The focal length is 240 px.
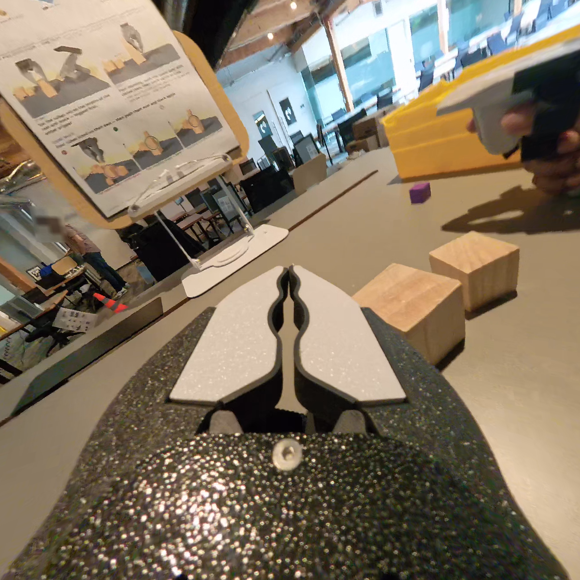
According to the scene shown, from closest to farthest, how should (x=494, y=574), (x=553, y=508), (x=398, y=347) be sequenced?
(x=494, y=574)
(x=398, y=347)
(x=553, y=508)

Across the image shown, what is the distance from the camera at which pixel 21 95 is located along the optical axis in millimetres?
367

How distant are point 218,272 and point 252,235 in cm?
13.0

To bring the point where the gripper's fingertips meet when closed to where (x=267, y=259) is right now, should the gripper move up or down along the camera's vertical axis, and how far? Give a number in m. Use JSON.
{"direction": "up", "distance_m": 0.043}

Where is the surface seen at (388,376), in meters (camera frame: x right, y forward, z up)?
(0.029, 0.071, -0.025)

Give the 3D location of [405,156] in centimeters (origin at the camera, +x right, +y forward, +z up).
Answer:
(19.6, 41.3, 22.7)

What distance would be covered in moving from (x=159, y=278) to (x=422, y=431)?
2880 millimetres

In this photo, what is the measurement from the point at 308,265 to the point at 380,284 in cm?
18.0

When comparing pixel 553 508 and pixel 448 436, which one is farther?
pixel 553 508

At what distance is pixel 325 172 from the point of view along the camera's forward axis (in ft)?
6.818

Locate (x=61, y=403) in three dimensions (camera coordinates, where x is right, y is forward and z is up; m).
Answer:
(-0.312, 0.332, -0.155)

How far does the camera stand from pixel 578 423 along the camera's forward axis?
11.6cm

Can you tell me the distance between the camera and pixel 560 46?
18.9cm

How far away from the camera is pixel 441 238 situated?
0.876 ft

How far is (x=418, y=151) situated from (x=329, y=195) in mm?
199

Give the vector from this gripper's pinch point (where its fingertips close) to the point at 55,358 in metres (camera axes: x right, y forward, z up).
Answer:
(-0.463, 0.337, -0.144)

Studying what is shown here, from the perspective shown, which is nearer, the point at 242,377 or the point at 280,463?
the point at 280,463

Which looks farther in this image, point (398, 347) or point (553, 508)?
point (553, 508)

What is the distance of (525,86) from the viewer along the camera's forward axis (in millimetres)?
181

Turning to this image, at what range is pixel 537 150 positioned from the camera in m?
0.209

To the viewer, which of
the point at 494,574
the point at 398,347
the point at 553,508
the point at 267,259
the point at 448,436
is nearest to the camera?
the point at 494,574

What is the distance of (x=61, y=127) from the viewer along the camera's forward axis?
15.15 inches

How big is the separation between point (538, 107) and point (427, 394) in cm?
25.8

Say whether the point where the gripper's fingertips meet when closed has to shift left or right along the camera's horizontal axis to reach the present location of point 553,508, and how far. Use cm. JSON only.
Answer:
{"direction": "right", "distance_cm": 10.9}

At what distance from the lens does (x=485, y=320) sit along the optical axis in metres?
0.174

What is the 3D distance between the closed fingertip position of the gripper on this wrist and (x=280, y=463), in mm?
105

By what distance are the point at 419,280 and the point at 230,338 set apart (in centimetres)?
13.3
